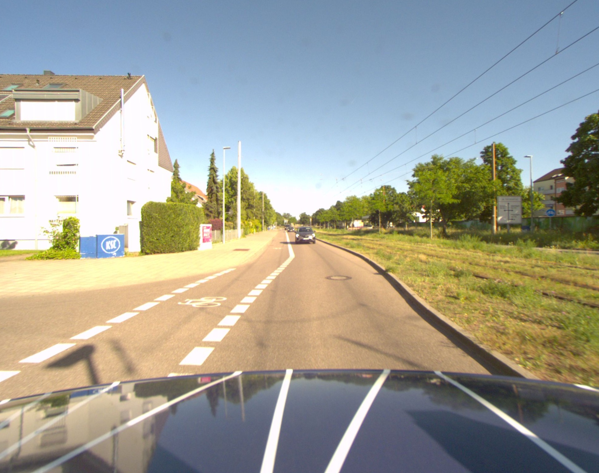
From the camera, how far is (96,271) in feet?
34.4

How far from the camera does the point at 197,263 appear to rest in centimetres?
1295

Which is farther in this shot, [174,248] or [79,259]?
[174,248]

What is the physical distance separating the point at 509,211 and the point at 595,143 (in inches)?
298

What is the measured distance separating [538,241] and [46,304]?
29.0 meters

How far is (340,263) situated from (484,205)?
32442mm

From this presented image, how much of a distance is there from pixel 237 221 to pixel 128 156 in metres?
22.9

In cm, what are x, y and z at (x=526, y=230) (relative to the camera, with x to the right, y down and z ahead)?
(2382, -74, 3136)

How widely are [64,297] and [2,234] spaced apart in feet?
46.4

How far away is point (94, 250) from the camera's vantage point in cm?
1259

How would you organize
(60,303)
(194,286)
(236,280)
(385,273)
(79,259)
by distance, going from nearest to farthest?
(60,303) → (194,286) → (236,280) → (385,273) → (79,259)

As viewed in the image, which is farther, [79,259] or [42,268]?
[79,259]

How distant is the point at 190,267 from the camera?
1190 cm

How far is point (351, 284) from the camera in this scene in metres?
9.12

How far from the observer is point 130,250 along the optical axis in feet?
46.2

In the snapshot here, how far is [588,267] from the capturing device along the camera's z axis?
37.9ft

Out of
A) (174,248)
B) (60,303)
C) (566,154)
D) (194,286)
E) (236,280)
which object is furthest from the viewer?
(566,154)

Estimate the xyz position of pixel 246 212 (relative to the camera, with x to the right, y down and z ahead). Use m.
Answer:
(-9.21, -4.12, 48.44)

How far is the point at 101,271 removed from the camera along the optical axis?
10.6 meters

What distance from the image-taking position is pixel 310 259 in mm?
16365

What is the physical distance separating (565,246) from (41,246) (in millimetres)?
33583

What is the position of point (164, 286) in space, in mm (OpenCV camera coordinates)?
(-3988, 1450, 8378)

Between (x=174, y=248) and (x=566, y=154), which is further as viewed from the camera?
(x=566, y=154)
